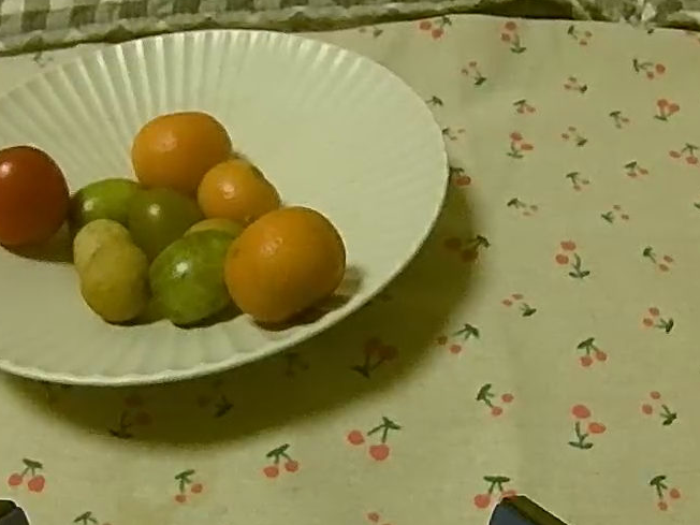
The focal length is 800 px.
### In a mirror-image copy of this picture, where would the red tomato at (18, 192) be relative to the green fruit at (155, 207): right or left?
Right.

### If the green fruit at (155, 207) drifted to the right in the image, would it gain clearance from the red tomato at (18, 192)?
Yes.

